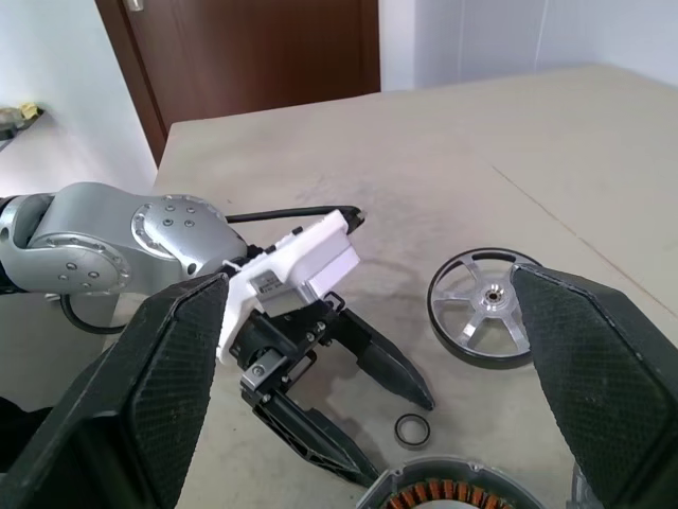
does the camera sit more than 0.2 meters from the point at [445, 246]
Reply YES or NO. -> YES.
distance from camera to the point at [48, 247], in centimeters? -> 21.9 centimeters.
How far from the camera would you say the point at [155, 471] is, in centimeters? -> 6.3 centimeters.
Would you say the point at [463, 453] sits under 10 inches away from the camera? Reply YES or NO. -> YES.
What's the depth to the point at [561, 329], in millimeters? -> 80 millimeters.
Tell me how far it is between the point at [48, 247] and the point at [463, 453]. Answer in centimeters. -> 24.1 centimeters.
